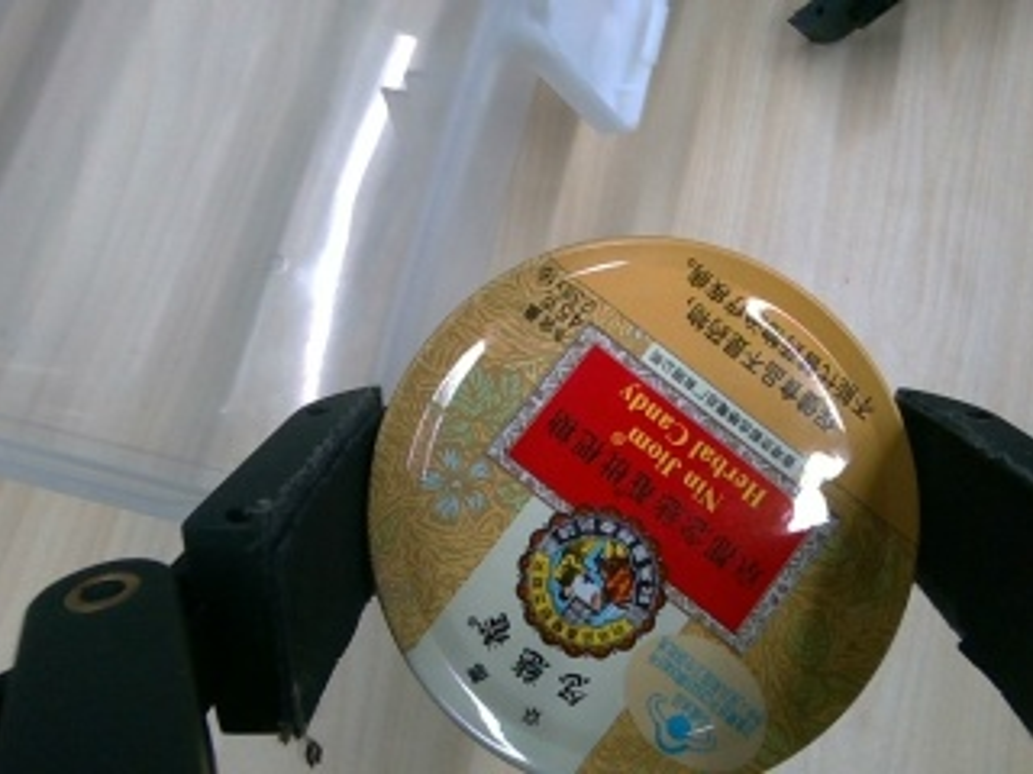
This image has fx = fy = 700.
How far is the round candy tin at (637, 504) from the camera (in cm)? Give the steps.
True size ≈ 6.6 cm
Edges: (372, 504), (915, 504)
Apparent size = 915 − 372 = 543 px
Distance from the camera = focal length × true size ÷ apparent size = 700 × 6.6 ÷ 543 = 8.5 cm
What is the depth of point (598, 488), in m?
0.083
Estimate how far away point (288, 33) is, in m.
0.261
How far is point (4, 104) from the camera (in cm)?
25.0
